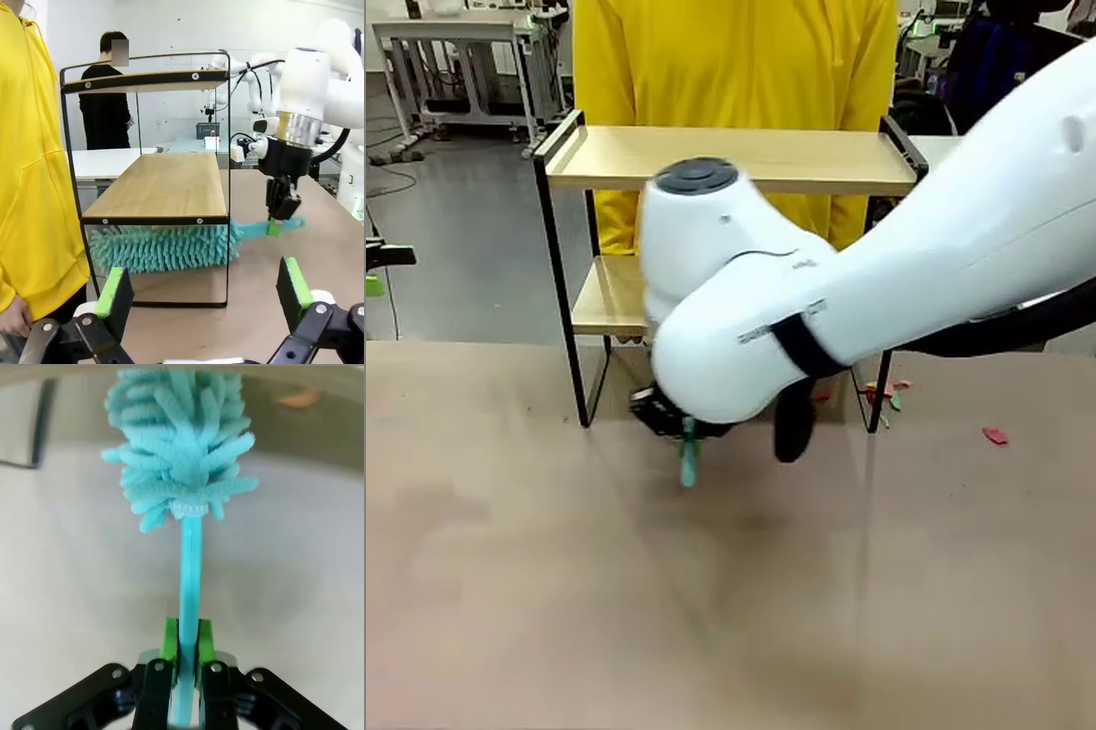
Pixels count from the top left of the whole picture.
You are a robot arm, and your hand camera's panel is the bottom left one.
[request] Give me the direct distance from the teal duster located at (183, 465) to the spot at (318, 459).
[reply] 116 mm
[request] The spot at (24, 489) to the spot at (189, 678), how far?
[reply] 208 mm
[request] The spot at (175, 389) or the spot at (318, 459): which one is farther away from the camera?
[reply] The spot at (318, 459)
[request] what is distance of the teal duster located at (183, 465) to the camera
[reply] 116 mm
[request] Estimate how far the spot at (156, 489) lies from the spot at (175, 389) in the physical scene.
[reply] 49 mm
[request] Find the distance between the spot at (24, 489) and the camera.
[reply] 217 mm
